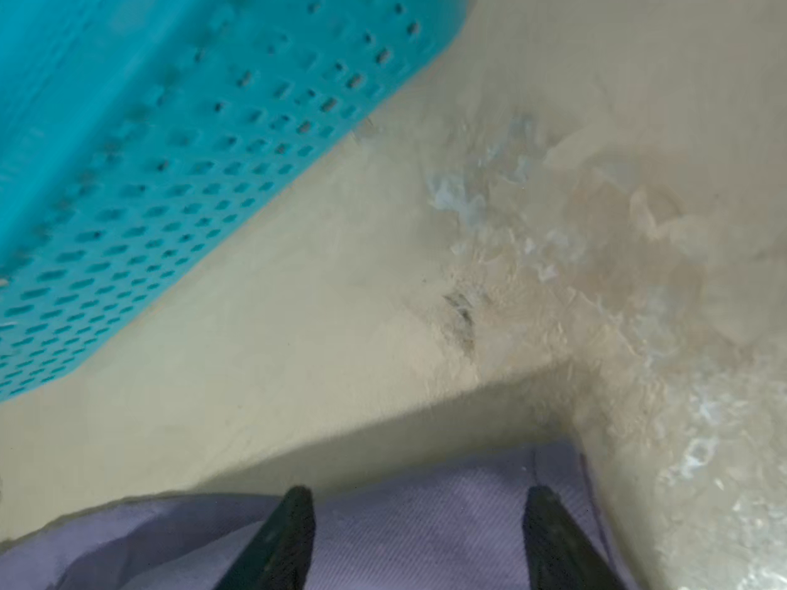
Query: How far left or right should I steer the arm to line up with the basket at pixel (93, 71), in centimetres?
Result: That's 5 cm left.
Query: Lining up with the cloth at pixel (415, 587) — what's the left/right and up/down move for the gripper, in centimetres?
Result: That's 0 cm right and 6 cm down.
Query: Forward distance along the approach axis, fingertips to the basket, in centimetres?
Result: 1 cm.
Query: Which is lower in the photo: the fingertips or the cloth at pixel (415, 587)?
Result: The cloth at pixel (415, 587) is lower in the photo.
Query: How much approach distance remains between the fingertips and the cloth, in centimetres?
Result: That'd be 2 cm.
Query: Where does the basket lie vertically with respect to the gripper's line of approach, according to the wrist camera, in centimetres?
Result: 8 cm up in the wrist view.
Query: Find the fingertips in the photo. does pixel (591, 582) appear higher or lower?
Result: Pixel (591, 582) is lower in the photo.
